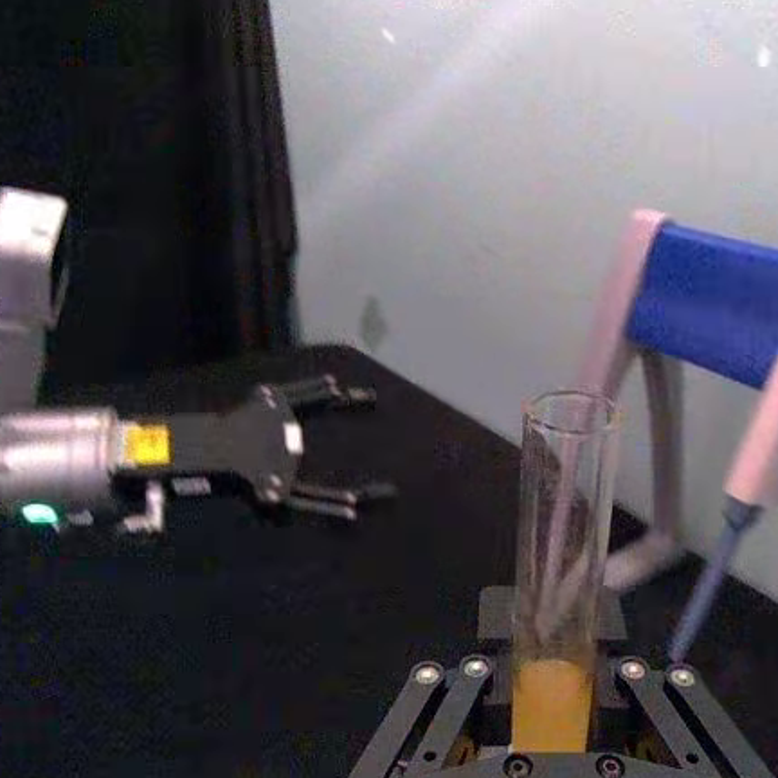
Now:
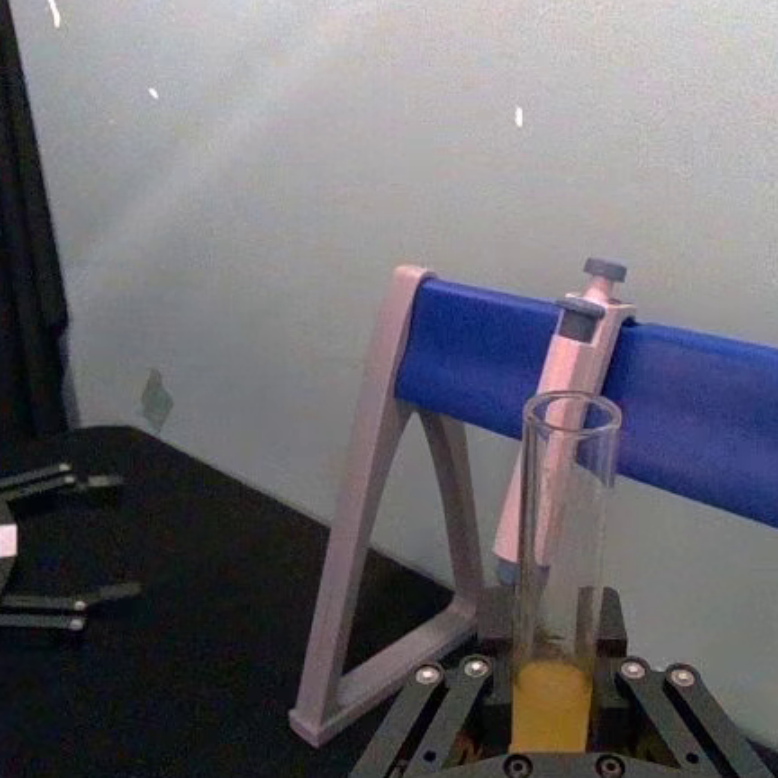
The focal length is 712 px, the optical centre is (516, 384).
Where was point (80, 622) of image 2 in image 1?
[353, 513]
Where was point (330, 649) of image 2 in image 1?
hidden
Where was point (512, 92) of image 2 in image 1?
[755, 33]
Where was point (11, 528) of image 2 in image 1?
[296, 428]
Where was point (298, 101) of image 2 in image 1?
[529, 41]
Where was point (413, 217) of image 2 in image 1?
[639, 158]
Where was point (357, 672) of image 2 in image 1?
hidden
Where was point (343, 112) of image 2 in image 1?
[575, 52]
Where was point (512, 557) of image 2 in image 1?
[741, 498]
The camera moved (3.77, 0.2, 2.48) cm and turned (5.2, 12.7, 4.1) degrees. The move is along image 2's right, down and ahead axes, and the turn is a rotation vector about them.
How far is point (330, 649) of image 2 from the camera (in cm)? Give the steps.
In image 1: hidden, so can't triangulate
Estimated depth: about 40.4 cm
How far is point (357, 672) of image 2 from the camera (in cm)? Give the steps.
In image 1: hidden, so can't triangulate
Estimated depth: about 45.2 cm
